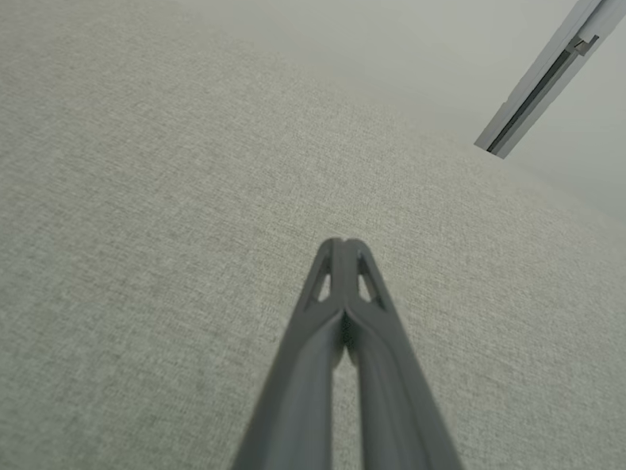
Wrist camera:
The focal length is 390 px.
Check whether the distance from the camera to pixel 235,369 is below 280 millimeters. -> yes
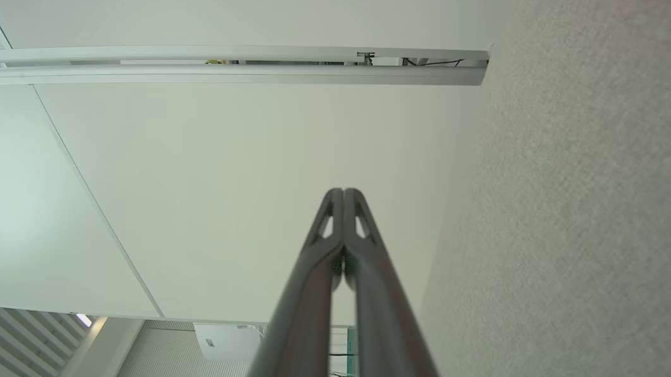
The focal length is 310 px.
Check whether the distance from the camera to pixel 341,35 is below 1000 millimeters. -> yes
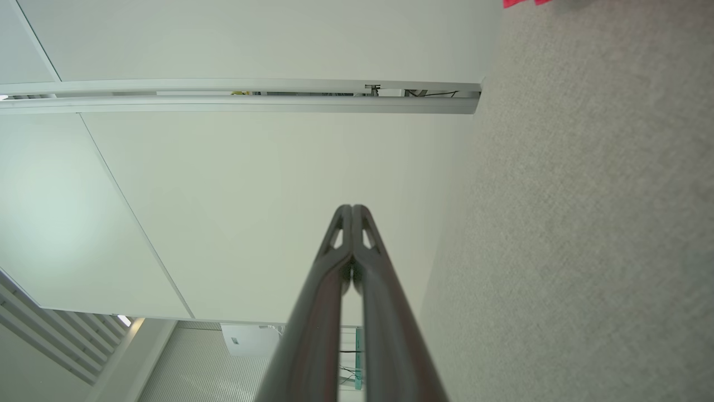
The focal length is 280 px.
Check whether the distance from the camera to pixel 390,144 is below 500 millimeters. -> no
